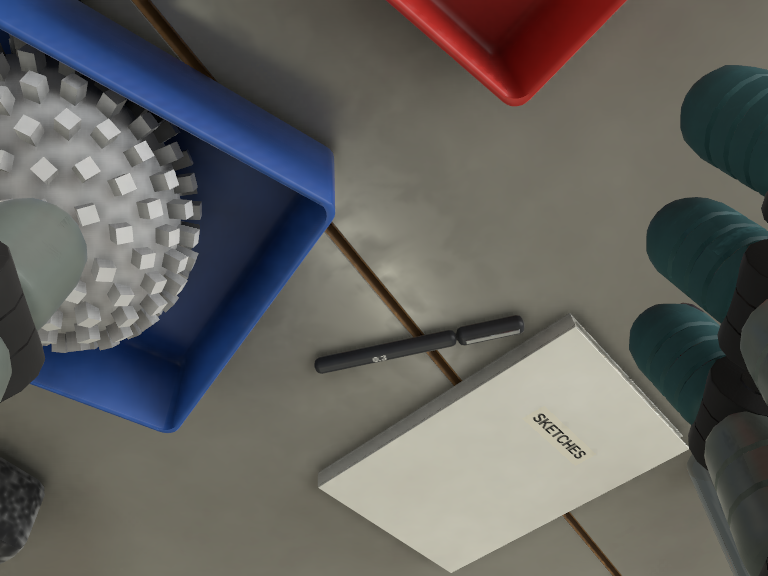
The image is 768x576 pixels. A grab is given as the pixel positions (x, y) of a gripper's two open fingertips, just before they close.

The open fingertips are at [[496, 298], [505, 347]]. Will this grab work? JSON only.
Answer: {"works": false, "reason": "off_balance"}

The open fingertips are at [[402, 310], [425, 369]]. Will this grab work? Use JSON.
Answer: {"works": true}

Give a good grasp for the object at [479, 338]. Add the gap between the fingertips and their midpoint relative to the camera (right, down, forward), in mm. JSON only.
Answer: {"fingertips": [[413, 322], [422, 358]], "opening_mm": 31, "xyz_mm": [22, 34, 452]}

